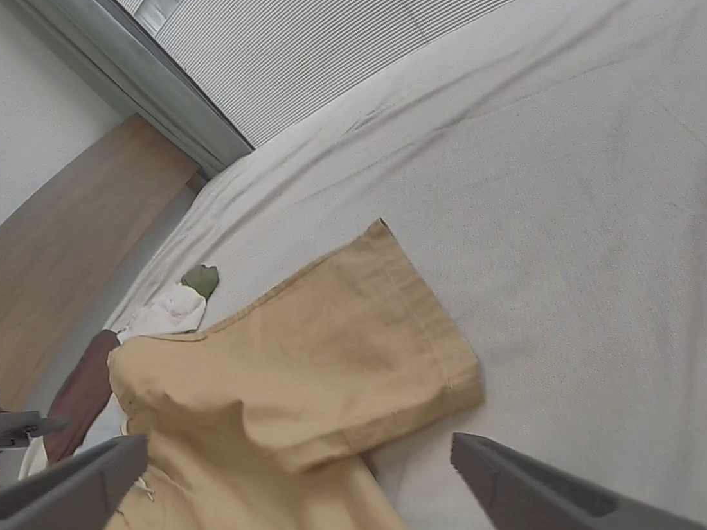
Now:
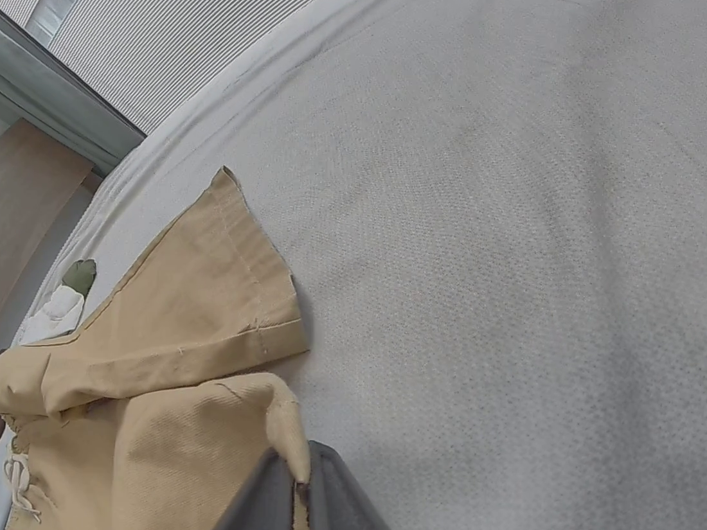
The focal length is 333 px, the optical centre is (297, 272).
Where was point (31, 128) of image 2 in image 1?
[145, 124]
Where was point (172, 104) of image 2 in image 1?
[279, 121]
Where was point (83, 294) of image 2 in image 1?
[205, 297]
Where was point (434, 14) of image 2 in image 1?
[578, 112]
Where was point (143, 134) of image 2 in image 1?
[251, 146]
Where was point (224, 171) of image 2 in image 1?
[381, 223]
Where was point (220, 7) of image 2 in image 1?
[341, 36]
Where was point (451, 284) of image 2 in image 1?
[594, 374]
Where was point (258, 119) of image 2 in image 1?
[405, 174]
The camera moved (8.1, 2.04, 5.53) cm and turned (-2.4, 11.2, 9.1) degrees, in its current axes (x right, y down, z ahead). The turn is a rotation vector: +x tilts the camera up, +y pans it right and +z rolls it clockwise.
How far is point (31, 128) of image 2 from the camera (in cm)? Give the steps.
In image 1: (145, 124)
Lens distortion: too large to triangulate
Estimated depth: about 108.4 cm
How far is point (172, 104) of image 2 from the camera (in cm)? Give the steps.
In image 1: (279, 121)
Lens distortion: too large to triangulate
Estimated depth: about 118.0 cm
